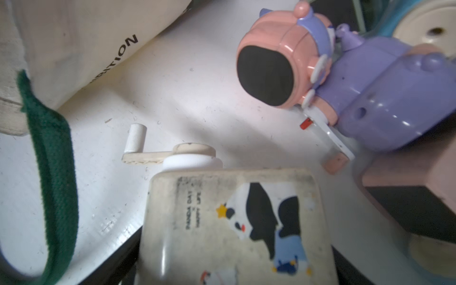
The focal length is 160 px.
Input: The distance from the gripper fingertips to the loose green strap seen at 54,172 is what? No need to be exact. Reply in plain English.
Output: Straight-line range from the fingertips to the loose green strap seen at 54,172: 12cm.
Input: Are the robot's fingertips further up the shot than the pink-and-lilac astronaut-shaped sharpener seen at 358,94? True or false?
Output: False.
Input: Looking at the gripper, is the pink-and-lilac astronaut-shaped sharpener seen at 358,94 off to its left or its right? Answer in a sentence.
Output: To grasp the pink-and-lilac astronaut-shaped sharpener seen at 358,94, the jaws have to slide right.
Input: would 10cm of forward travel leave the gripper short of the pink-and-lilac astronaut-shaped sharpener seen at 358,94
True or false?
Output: False.
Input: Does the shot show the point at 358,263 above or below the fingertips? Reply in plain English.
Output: The point at 358,263 appears below the fingertips in the shot.
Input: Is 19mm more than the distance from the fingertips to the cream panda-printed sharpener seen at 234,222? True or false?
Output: False.
